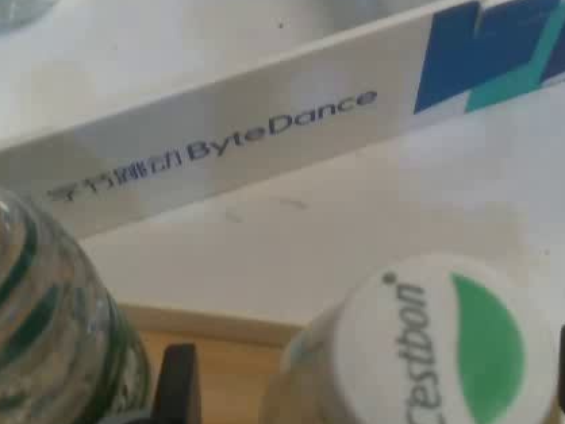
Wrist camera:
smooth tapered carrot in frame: no
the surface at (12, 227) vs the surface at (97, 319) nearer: the surface at (12, 227)
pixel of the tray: (227, 353)
